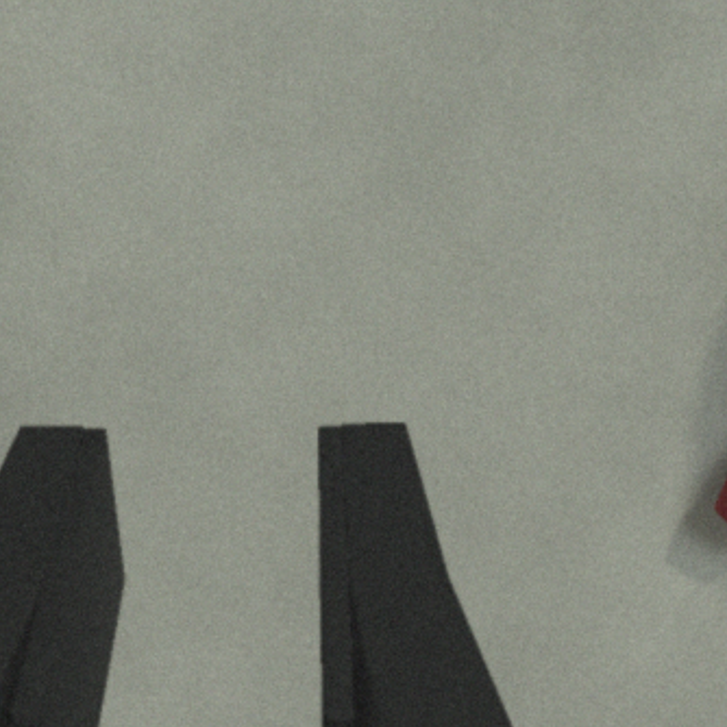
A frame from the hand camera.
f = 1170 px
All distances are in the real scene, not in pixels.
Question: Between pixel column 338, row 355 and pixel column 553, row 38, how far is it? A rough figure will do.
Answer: 56mm

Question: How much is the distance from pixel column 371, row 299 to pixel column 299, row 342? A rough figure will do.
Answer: 13mm

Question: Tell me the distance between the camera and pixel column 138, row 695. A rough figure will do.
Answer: 197mm

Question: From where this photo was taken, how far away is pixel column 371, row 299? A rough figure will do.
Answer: 175mm

